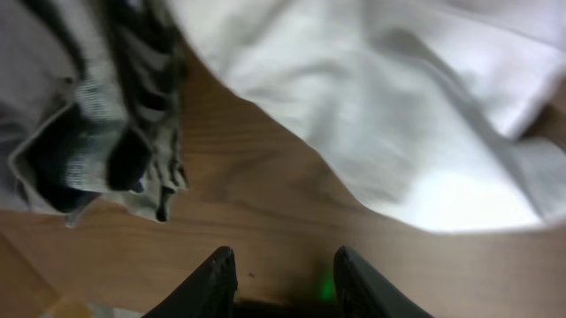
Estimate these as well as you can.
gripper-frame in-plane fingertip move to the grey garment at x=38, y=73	0.16 m to the left, 0.04 m up
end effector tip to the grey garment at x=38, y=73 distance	0.21 m
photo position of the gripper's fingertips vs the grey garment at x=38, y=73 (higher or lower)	lower
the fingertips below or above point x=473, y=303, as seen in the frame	above
